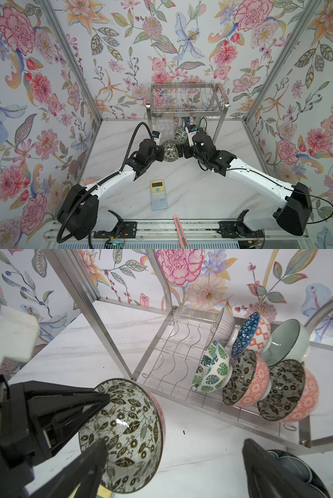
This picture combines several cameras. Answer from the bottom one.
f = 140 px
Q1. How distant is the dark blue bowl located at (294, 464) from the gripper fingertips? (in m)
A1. 0.27 metres

